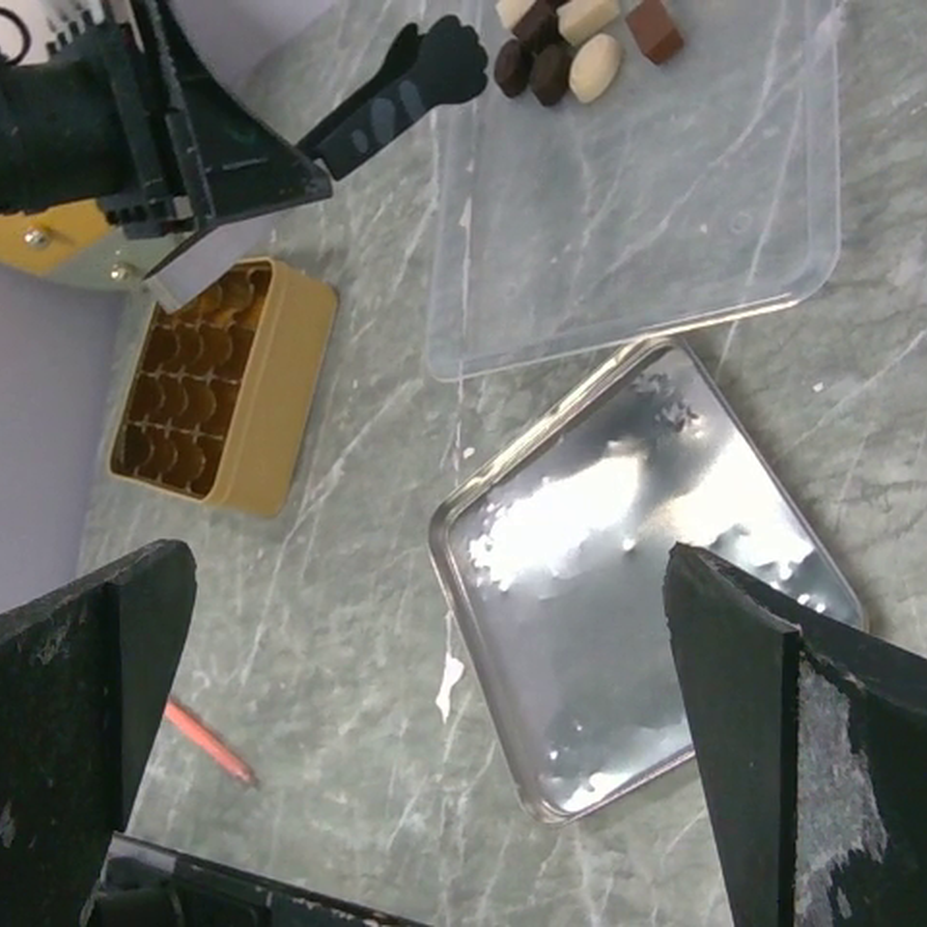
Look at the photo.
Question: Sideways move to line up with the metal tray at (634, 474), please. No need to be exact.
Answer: 9 cm right

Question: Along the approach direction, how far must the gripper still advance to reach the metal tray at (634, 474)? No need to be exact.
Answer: About 18 cm

